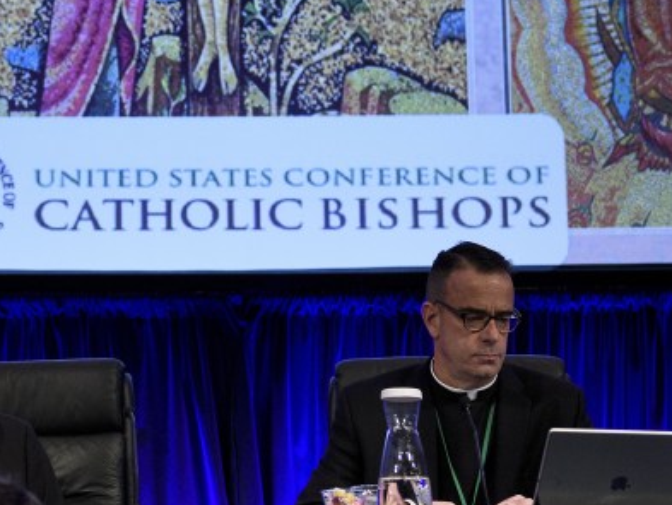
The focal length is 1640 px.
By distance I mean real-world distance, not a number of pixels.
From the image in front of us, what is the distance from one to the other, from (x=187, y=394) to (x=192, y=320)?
247 millimetres

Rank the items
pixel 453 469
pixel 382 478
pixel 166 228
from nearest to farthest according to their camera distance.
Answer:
1. pixel 382 478
2. pixel 453 469
3. pixel 166 228

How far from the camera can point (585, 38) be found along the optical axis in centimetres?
548

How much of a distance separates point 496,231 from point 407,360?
4.74ft

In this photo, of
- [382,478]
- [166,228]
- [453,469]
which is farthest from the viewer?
[166,228]

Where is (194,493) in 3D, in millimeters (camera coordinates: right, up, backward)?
(-469, -799, -5403)

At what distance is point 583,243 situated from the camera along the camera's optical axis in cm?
535

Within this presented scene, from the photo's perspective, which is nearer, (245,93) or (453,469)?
(453,469)

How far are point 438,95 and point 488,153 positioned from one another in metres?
0.25

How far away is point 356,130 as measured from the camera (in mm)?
5314

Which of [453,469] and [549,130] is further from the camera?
[549,130]

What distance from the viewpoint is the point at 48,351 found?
5.41m

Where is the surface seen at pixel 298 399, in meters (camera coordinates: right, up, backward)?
(-0.13, -0.49, -5.48)

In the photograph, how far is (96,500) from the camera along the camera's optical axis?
401 centimetres

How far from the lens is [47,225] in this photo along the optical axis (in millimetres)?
5184

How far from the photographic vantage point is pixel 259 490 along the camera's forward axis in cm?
538

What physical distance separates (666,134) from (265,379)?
1535mm

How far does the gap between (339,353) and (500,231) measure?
0.68m

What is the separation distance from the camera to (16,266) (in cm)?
515

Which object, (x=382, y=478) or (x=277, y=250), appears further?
(x=277, y=250)

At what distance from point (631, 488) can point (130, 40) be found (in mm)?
3056

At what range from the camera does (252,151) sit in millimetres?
5275

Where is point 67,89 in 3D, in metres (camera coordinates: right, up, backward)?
(-0.87, 0.53, -5.26)
